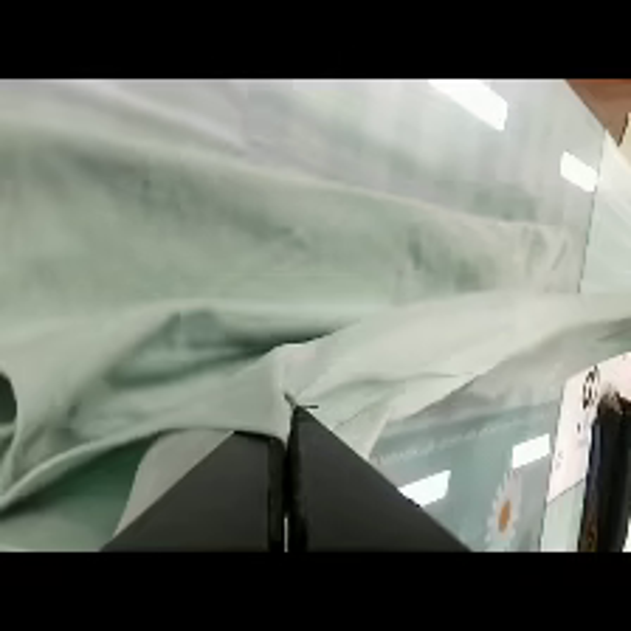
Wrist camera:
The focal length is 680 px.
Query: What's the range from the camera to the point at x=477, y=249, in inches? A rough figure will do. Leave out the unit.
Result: 24
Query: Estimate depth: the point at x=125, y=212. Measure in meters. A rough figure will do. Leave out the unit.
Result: 0.30
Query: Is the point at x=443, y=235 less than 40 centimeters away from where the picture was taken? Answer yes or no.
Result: No.
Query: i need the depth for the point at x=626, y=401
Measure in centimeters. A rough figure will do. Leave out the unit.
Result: 123
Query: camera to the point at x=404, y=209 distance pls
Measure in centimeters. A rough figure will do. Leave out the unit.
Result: 50
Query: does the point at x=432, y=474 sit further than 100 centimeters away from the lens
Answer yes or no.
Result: No.
